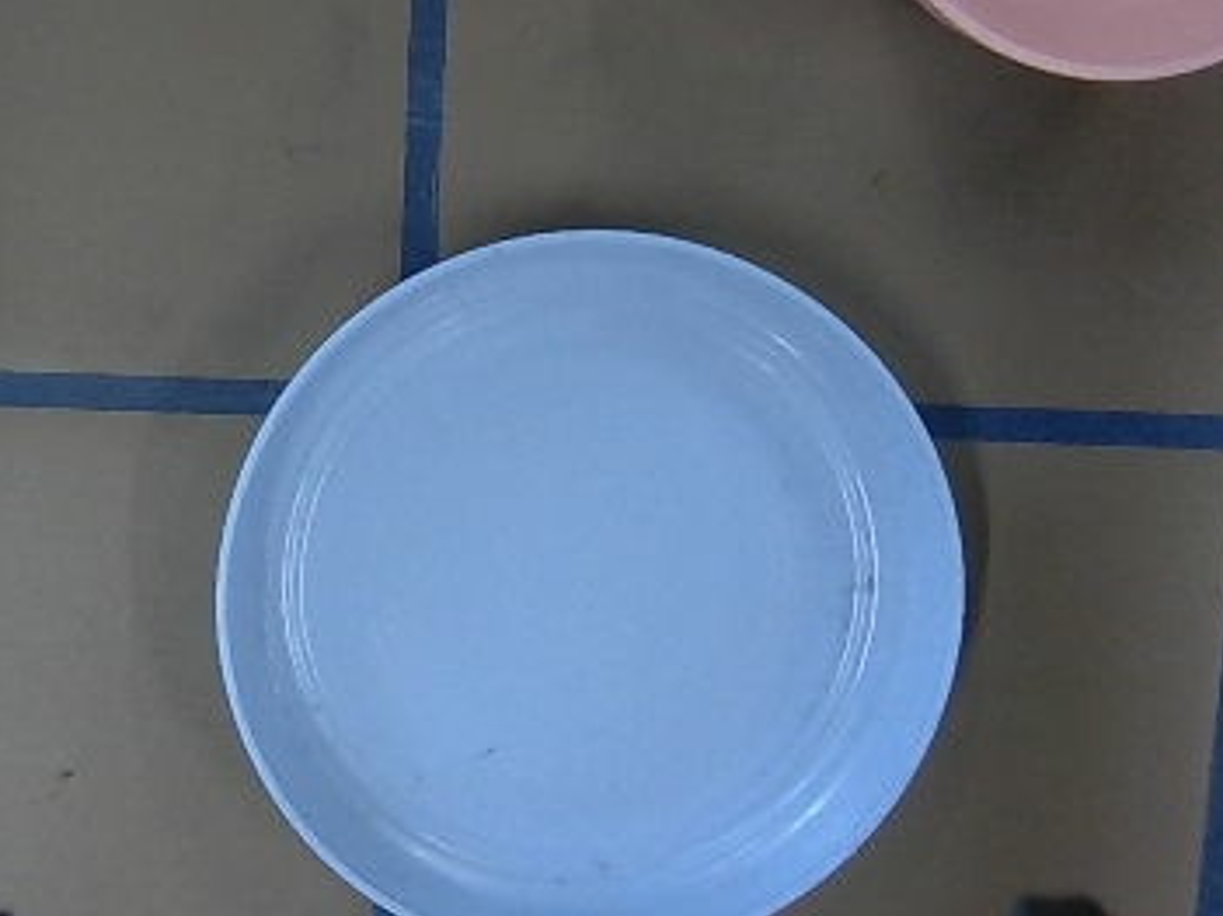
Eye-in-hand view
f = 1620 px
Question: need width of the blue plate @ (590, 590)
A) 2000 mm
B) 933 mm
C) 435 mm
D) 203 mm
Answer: D

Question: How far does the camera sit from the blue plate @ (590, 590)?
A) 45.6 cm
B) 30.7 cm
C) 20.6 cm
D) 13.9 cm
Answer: A

